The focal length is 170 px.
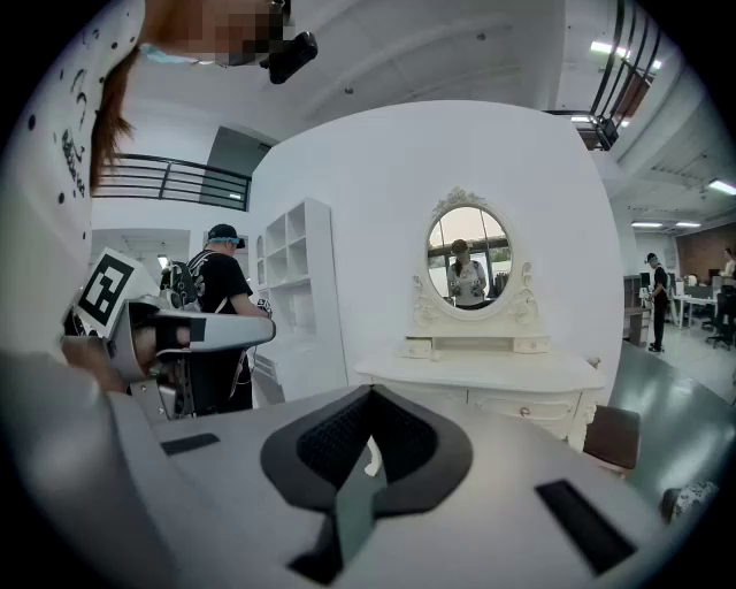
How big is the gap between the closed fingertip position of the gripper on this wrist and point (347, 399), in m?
0.02

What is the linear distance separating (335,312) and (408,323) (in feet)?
2.01

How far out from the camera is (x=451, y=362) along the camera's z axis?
69.6 cm

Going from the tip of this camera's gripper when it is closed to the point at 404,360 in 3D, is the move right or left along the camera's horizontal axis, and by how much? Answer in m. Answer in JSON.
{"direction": "right", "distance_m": 0.168}

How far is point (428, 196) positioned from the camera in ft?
3.09

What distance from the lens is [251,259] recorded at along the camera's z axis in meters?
1.87

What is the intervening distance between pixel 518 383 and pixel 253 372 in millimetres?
1760

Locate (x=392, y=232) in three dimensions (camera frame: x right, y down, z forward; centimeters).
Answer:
(14.3, -43.2, 110.3)

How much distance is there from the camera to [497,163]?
2.266 feet

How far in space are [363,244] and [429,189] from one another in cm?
58.0

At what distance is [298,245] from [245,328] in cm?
137.9

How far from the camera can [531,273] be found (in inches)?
25.53

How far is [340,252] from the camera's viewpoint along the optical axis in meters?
1.38

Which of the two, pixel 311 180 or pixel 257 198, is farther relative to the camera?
pixel 257 198

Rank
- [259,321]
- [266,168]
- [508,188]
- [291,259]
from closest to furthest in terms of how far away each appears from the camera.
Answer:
[259,321] → [508,188] → [291,259] → [266,168]

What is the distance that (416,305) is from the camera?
100.3 cm

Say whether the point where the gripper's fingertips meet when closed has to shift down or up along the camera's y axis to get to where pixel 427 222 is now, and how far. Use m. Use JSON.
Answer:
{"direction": "up", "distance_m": 0.485}

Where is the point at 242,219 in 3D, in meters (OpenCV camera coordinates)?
(-2.460, -1.511, 2.705)

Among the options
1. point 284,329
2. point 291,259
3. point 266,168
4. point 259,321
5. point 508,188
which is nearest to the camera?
point 259,321

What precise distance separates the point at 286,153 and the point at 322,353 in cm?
265.9

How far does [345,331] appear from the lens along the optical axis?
141.5 centimetres

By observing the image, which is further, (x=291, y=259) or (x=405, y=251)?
(x=291, y=259)

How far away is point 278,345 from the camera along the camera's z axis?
1.29 metres

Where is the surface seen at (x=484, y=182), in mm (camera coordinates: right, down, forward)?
(622, -635, 748)

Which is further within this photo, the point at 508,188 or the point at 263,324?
the point at 508,188

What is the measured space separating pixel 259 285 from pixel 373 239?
139.2 cm

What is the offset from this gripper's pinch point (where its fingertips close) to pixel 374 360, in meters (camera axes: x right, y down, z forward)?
(0.023, 0.262, 0.743)
